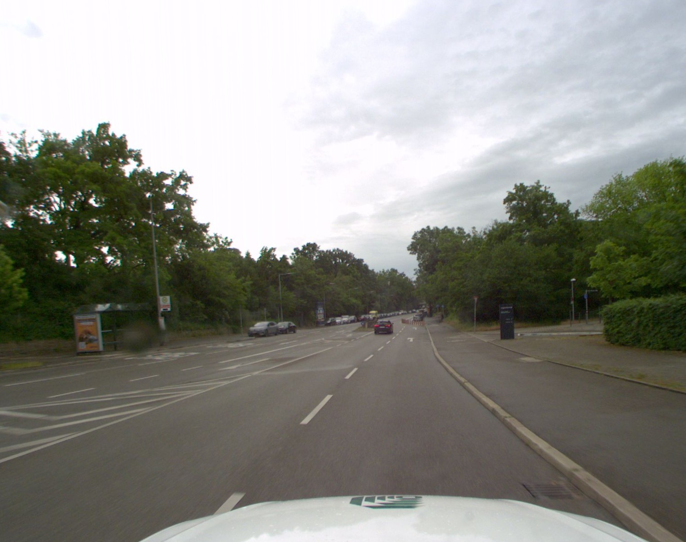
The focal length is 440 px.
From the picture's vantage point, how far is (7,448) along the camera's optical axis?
5835 mm

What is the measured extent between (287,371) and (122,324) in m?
25.9

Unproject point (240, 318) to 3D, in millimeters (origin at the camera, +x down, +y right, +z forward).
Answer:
(5969, -12242, 54764)

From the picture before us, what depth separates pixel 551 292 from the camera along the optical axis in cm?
4199

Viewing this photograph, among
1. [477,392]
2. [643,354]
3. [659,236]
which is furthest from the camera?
[643,354]

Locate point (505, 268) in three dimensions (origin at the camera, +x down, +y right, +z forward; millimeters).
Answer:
(-141, 15234, 40413)

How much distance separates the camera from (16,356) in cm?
2525

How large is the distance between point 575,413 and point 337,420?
12.4 ft

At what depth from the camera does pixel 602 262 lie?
63.4 ft

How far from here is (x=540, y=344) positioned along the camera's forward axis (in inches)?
796

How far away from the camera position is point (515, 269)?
145 feet

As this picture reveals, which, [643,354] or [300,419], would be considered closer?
[300,419]

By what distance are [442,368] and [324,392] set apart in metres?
6.23

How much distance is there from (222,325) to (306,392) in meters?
43.0

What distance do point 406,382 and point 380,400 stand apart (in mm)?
2826

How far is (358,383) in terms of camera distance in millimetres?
11550

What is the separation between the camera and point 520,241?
47.2m

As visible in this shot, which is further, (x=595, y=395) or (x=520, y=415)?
(x=595, y=395)

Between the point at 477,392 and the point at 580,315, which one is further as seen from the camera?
the point at 580,315

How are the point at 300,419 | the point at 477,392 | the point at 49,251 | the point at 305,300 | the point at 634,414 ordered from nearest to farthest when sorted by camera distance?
the point at 634,414, the point at 300,419, the point at 477,392, the point at 49,251, the point at 305,300

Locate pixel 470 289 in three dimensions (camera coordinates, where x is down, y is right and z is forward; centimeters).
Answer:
(198, 1331, 4481)

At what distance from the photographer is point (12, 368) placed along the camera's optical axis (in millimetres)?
17786

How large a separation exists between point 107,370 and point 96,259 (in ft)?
56.0
